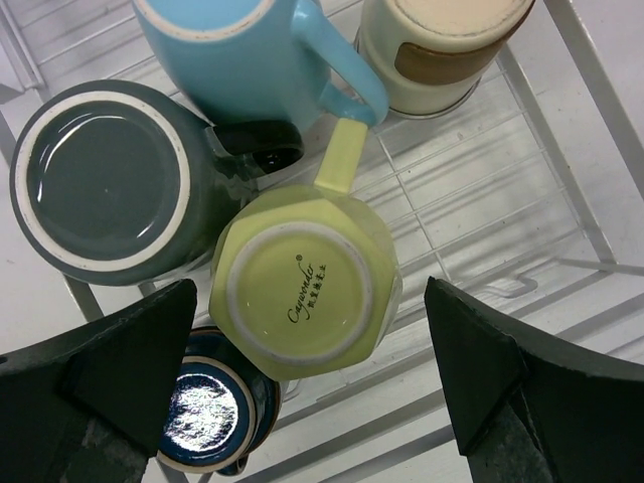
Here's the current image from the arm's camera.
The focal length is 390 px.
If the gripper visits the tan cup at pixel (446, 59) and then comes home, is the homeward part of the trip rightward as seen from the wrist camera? no
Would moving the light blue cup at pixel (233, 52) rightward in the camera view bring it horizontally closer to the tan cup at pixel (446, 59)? yes
